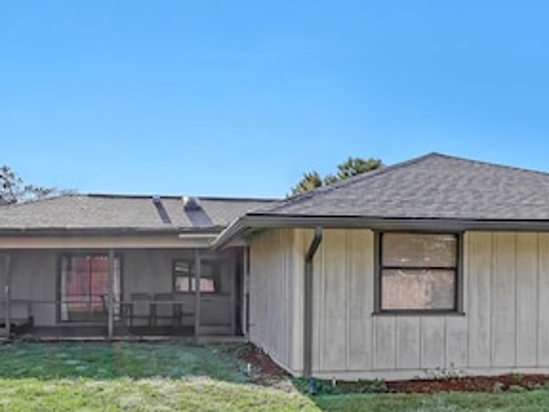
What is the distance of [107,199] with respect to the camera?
16085mm

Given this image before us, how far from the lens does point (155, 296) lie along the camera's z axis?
43.7 feet

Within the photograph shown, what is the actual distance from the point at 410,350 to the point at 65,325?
893cm

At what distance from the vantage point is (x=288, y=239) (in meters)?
8.08

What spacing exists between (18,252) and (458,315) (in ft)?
33.8

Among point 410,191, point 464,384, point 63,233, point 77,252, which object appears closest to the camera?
point 464,384

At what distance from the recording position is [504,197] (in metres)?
8.78

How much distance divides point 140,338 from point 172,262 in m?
2.68

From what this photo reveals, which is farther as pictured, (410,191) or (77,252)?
(77,252)

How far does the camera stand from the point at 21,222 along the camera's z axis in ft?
39.2

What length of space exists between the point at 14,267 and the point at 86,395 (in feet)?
27.7

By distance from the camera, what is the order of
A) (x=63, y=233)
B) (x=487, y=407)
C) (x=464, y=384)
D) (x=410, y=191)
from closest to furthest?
(x=487, y=407), (x=464, y=384), (x=410, y=191), (x=63, y=233)

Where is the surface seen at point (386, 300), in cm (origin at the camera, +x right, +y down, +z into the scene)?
(147, 127, 774)

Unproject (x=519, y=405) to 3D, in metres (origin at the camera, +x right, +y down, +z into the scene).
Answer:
(2.62, 2.15, 6.17)

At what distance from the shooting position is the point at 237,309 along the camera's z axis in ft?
42.6

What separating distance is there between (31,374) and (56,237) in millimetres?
3942

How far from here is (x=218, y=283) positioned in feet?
44.4

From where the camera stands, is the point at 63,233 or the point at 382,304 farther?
the point at 63,233

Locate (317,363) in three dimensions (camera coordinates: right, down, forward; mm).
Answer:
(543, 2036, 7364)

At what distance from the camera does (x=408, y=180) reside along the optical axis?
9.31m

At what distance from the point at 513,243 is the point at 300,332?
317 centimetres

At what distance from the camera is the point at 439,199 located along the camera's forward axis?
8244mm

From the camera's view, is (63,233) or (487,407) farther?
(63,233)
